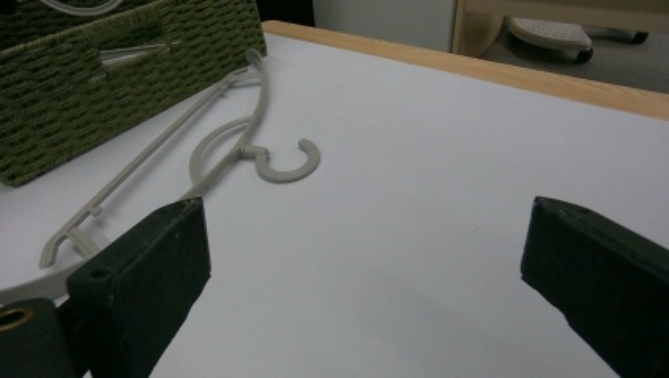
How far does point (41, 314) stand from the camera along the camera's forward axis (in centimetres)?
5.5

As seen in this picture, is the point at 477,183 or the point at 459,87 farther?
the point at 459,87

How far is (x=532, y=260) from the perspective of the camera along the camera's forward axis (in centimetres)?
8.8

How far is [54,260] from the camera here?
0.924ft

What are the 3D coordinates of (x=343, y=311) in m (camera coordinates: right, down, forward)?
(0.006, 0.081, 0.226)

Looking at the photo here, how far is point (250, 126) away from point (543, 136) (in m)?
0.302

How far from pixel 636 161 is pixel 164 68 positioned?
511mm

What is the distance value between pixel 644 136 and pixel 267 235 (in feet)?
1.159

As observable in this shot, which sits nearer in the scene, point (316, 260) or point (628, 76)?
point (316, 260)

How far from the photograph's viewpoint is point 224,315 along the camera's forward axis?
9.18 inches

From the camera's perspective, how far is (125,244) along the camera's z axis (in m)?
0.067

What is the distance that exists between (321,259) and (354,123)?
0.179 m

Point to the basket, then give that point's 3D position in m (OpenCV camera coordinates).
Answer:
[97,87], at (-0.267, -0.114, 0.383)

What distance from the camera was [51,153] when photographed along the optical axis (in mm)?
371

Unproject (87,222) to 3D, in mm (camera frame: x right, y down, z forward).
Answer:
(-227, 32, 314)

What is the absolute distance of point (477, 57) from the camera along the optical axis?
1696 millimetres

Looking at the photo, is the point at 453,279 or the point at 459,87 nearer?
the point at 453,279

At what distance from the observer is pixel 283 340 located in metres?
0.216
